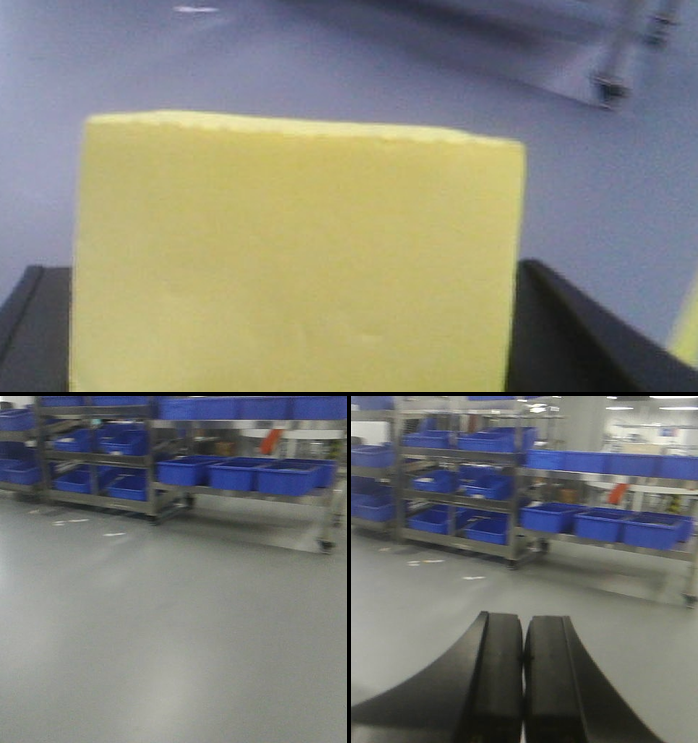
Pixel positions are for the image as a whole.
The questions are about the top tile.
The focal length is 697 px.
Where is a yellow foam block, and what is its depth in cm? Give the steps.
Location: (289, 300)
Endpoints: (72, 292), (510, 320)
Size in pixels = √((510 − 72)² + (320 − 292)²) = 439 px
Real size ≈ 5.8 cm
Distance from the camera = focal length × real size / size in pixels = 697 × 5.8 / 439 = 9.2 cm
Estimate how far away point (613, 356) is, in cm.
8.7
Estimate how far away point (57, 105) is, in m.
2.146
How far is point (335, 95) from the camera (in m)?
2.257
